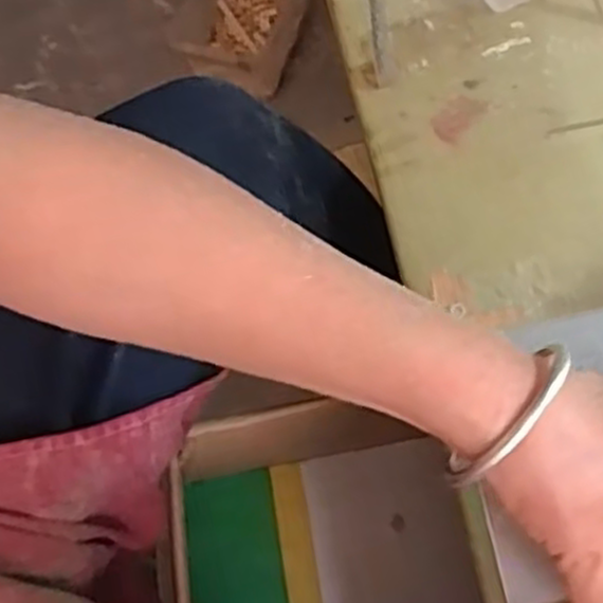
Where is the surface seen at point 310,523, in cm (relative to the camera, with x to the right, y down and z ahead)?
(1.3, 19.5, 75.5)

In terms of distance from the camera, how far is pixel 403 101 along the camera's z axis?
0.578 metres

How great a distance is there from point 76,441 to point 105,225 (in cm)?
18.4

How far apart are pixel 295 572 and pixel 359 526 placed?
0.239ft

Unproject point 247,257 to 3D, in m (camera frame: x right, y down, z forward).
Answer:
(-0.019, -0.017, 0.310)

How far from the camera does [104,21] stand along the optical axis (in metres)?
1.592

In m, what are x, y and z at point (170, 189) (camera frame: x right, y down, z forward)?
(-0.047, -0.043, 0.313)

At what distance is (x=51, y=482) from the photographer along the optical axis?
45.8cm

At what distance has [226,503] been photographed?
74.9 cm

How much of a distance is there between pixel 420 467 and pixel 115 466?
393 mm

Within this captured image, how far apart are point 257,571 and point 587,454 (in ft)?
1.587

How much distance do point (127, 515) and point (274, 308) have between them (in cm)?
25.4

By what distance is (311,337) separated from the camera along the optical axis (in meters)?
0.308

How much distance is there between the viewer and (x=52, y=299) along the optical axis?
33.7 cm

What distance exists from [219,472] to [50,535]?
0.296 metres

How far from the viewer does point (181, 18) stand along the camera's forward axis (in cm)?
150.9

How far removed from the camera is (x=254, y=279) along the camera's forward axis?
30.7 centimetres

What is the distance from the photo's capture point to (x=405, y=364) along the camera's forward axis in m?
0.302
